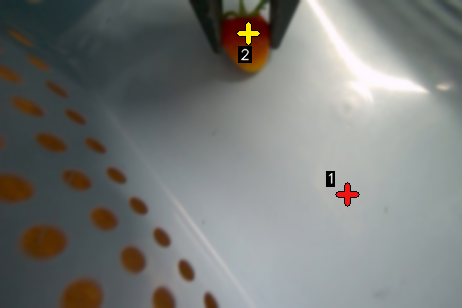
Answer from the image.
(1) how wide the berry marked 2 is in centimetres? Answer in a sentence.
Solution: I'd put it at 2.2 cm.
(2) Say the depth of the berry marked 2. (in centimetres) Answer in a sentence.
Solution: It's 8.4 cm away.
